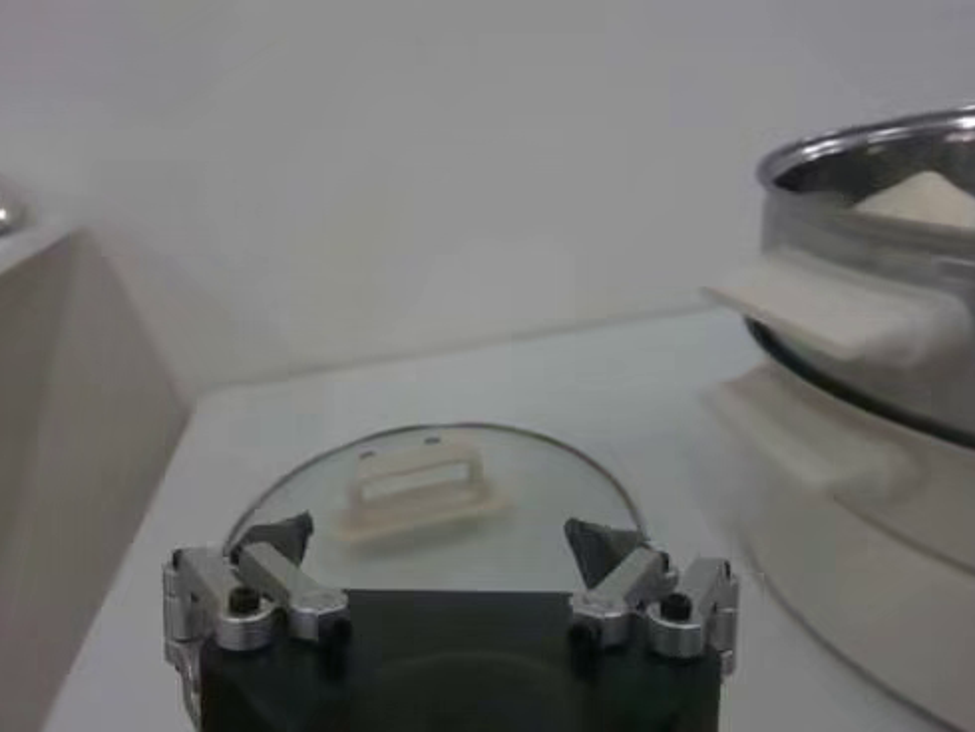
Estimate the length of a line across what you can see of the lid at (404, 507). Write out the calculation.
Actual size ≈ 27.6 cm
Endpoints: (253, 507), (633, 507)
Apparent size = 633 - 253 = 380 px
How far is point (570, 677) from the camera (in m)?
0.133
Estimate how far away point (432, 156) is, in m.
0.618
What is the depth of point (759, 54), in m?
0.596
